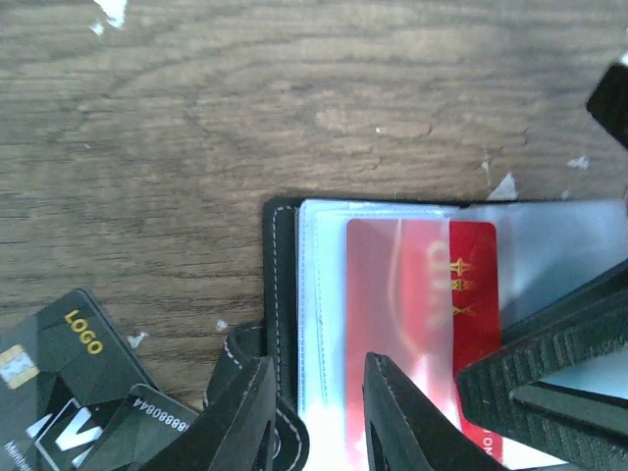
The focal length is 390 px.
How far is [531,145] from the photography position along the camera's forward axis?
0.535 feet

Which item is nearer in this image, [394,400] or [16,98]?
[394,400]

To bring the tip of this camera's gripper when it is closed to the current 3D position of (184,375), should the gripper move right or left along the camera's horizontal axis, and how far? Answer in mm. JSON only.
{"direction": "left", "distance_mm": 44}

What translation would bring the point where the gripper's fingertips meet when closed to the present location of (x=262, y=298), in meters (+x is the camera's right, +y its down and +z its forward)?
(-0.020, -0.014, 0.038)

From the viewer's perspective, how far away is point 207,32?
0.448ft

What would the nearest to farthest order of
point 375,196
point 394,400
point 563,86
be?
point 394,400 < point 375,196 < point 563,86

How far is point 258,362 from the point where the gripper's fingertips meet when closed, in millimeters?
17

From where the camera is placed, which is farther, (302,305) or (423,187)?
(423,187)

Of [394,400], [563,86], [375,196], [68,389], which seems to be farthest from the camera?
[563,86]

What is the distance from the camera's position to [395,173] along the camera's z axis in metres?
0.15

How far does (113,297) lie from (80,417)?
3.7cm

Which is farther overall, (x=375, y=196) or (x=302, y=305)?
(x=375, y=196)

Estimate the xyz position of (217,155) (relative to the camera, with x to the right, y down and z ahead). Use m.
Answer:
(-0.035, -0.029, 0.134)

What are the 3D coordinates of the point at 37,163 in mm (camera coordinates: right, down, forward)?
(-89, -24, 121)

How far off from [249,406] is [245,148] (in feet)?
0.30

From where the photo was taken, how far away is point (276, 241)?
0.13 metres

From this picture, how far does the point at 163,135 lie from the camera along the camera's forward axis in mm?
130

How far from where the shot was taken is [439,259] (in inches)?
5.22

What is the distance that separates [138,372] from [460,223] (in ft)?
0.39

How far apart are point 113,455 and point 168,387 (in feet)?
0.08

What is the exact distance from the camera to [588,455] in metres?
0.10

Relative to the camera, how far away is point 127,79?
0.13 m

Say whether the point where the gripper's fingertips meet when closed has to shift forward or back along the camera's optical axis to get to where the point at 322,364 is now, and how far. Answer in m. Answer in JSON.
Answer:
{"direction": "forward", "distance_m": 0.029}

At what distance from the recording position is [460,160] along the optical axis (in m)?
0.15

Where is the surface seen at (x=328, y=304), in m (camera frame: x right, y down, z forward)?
(0.003, 0.022, 0.126)

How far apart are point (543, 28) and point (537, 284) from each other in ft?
0.38

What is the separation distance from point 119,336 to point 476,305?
120mm
